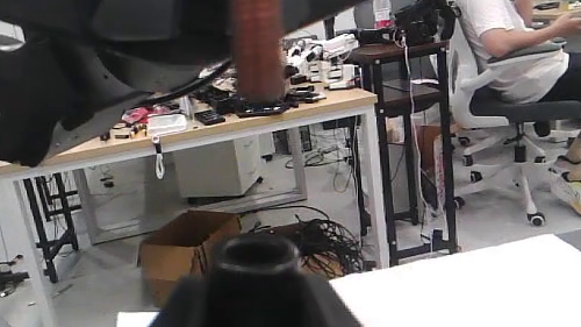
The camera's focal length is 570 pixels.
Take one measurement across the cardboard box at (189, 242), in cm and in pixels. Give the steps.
Actual size ≈ 45.7 cm
Endpoints: (145, 279), (227, 213)
Size in pixels = √((227 - 145)² + (279 - 213)²) = 105 px
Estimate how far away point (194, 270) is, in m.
2.203
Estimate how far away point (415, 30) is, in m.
2.089
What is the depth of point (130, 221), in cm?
330.4
